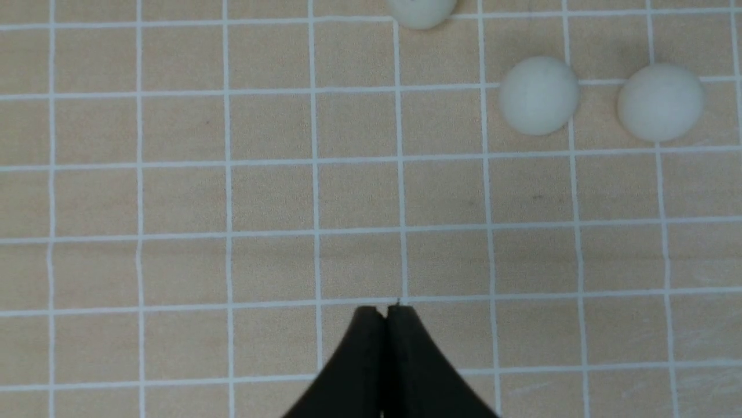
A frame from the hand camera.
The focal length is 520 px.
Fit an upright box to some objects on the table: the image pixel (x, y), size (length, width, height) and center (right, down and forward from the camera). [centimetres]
- white ball: [539, 95]; [3.7, 3.6, 3.6]; [8.4, -5.6, 27.4] cm
- white ball: [662, 102]; [3.6, 3.4, 3.8]; [14.5, -5.3, 27.4] cm

